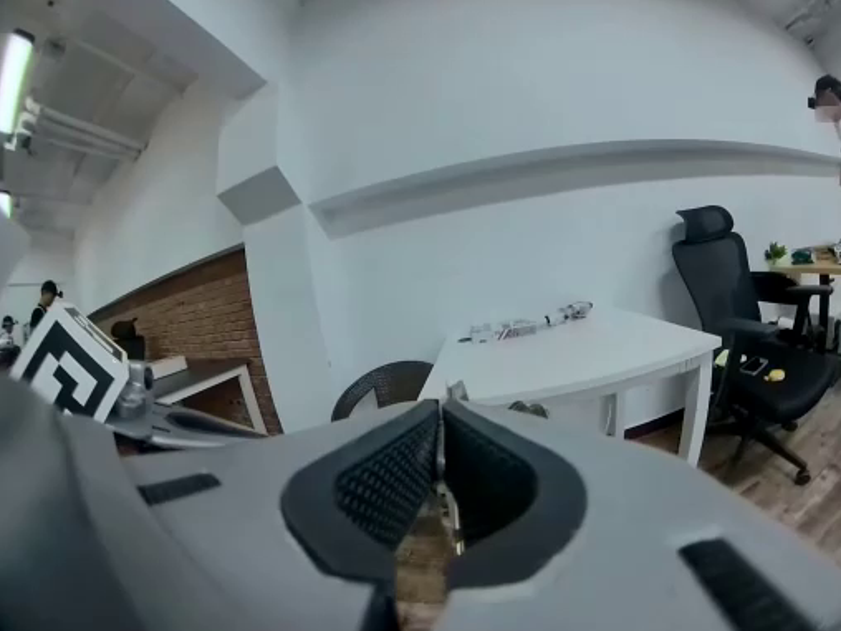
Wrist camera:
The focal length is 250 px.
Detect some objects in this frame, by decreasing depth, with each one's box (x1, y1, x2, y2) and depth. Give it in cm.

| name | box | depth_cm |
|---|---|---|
| black mesh chair | [331, 361, 434, 421] | 111.4 |
| white table | [419, 308, 722, 465] | 59.5 |

